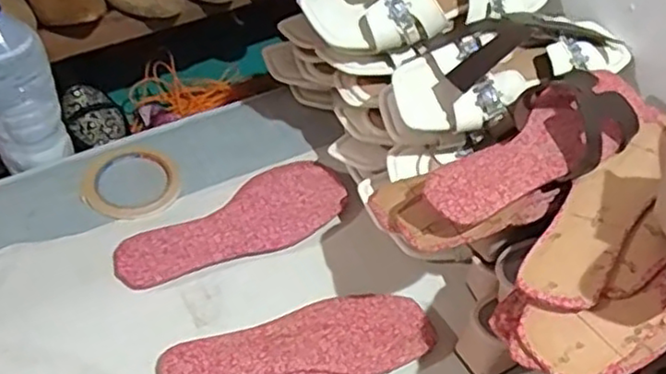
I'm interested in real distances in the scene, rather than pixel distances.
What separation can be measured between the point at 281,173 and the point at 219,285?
153 millimetres

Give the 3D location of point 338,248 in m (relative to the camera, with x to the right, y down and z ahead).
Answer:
(0.007, 0.065, 0.717)

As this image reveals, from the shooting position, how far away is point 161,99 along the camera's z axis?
1.052m

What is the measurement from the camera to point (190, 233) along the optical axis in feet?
2.281

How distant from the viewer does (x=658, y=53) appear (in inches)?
26.07

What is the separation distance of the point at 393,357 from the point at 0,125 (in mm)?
499

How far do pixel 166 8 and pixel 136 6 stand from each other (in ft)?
0.118

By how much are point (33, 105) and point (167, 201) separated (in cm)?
18.2

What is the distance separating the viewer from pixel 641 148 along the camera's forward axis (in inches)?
22.30

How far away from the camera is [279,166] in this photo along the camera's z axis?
30.67 inches

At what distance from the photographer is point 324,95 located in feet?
2.812

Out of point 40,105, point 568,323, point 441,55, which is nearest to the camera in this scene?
point 568,323

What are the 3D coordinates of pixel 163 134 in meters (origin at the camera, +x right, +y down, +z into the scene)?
(-0.197, -0.061, 0.819)

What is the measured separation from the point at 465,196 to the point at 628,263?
0.129 metres

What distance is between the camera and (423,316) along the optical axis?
2.111 feet

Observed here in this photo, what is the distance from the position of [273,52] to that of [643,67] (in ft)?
1.396

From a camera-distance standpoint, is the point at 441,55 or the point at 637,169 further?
the point at 441,55

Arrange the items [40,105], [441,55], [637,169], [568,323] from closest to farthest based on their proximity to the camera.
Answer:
[568,323]
[637,169]
[441,55]
[40,105]

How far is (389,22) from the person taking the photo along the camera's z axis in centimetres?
65.7

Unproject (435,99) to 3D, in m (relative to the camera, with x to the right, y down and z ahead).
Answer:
(0.095, -0.079, 0.617)

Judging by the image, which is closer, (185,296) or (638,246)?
(638,246)

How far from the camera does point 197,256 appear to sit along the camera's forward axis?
0.682m
